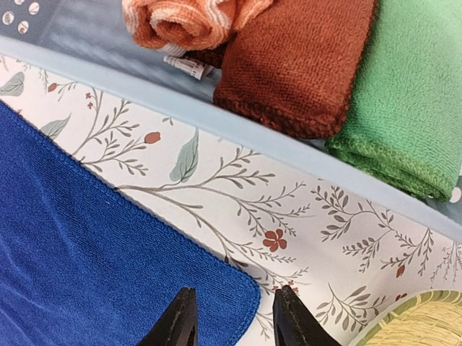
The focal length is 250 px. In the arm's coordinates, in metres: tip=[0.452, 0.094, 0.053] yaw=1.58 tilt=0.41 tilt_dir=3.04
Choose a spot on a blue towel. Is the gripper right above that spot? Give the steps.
Blue towel: pixel (94, 268)
Where the gripper would land: (231, 257)
Error right in the image ≈ -0.089 m
Error up in the image ≈ -0.009 m
Image right, in the arm's axes = (cos(yaw), sin(yaw)) = (cos(1.58), sin(1.58)) = (-0.009, 1.000)
Image up, in the arm's axes = (-sin(yaw), cos(yaw)) = (-1.000, -0.009)
Move = error right × image right + error up × image up = -0.089 × (-0.009, 1.000) + (-0.009) × (-1.000, -0.009) = (0.010, -0.089) m
Target = tip + move = (0.452, 0.094) + (0.010, -0.089) = (0.462, 0.005) m
Distance to move = √(0.010² + (-0.089)²) = 0.090 m
Lined up (within 0.02 m)? 0.090 ≥ 0.02, so no
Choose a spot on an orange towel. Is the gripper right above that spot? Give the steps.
Orange towel: pixel (170, 27)
Where the gripper would land: (231, 257)
Error right in the image ≈ -0.026 m
Error up in the image ≈ 0.120 m
Image right, in the arm's axes = (cos(yaw), sin(yaw)) = (cos(1.58), sin(1.58)) = (-0.009, 1.000)
Image up, in the arm's axes = (-sin(yaw), cos(yaw)) = (-1.000, -0.009)
Move = error right × image right + error up × image up = -0.026 × (-0.009, 1.000) + 0.120 × (-1.000, -0.009) = (-0.120, -0.027) m
Target = tip + move = (0.452, 0.094) + (-0.120, -0.027) = (0.332, 0.067) m
Distance to move = √((-0.120)² + (-0.027)²) = 0.123 m
Lined up (within 0.02 m)? 0.123 ≥ 0.02, so no
